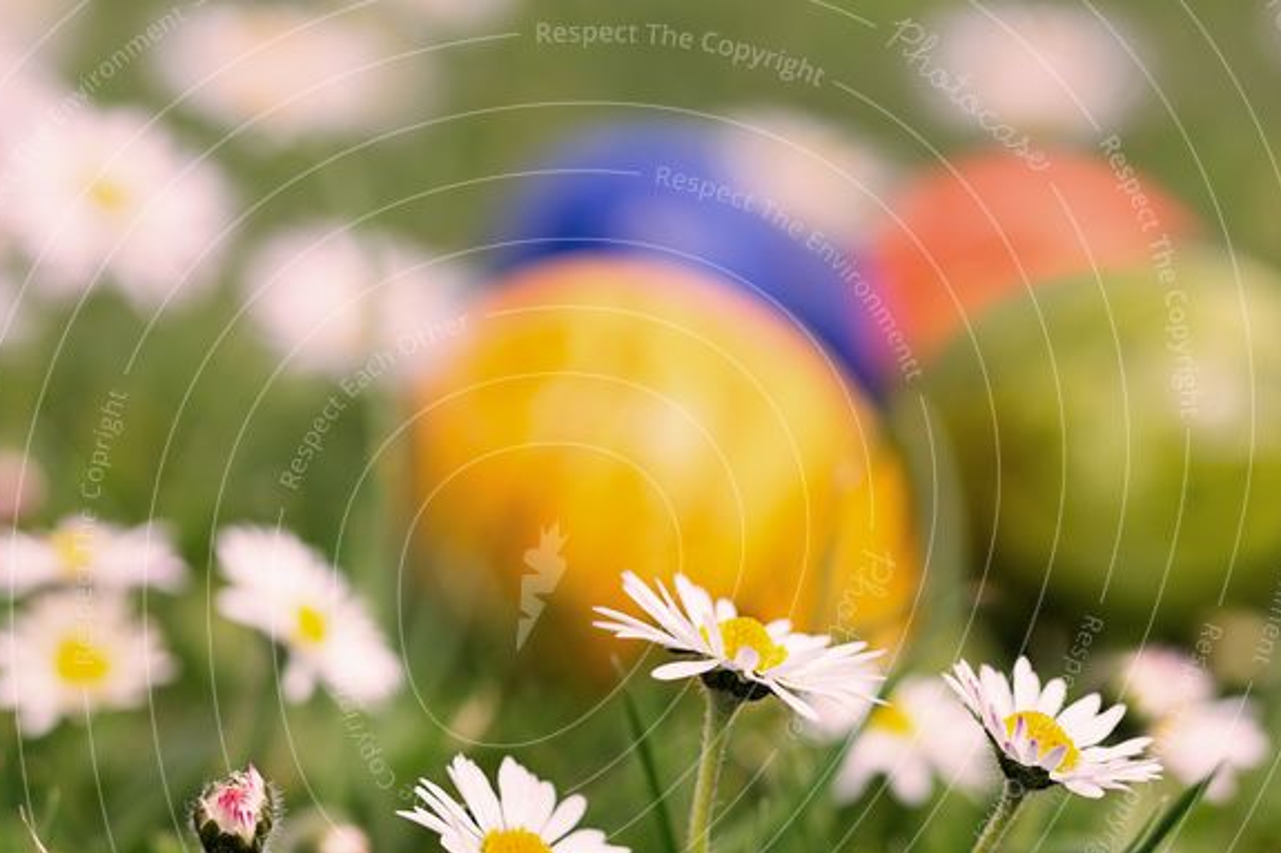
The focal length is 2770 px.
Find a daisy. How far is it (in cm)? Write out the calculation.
Location: (742, 649)
Edges: (595, 609), (872, 689)
Size in pixels = √((872 − 595)² + (689 − 609)²) = 288 px
Physical size ≈ 2.1 cm
Distance from the camera = focal length × physical size / size in pixels = 2770 × 2.1 / 288 = 20.2 cm
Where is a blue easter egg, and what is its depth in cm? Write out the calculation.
Location: (698, 228)
Edges: (538, 165), (881, 308)
Size in pixels = √((881 − 538)² + (308 − 165)²) = 372 px
Physical size ≈ 4.1 cm
Distance from the camera = focal length × physical size / size in pixels = 2770 × 4.1 / 372 = 30.5 cm
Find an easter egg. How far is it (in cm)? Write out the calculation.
Location: (651, 462)
Edges: (415, 417), (914, 515)
Size in pixels = √((914 − 415)² + (515 − 417)²) = 509 px
Physical size ≈ 4.9 cm
Distance from the camera = focal length × physical size / size in pixels = 2770 × 4.9 / 509 = 26.7 cm
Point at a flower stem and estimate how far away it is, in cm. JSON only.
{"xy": [705, 836], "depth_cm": 21.5}
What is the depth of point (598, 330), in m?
0.27
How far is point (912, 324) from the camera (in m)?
0.30
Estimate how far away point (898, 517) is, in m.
0.27
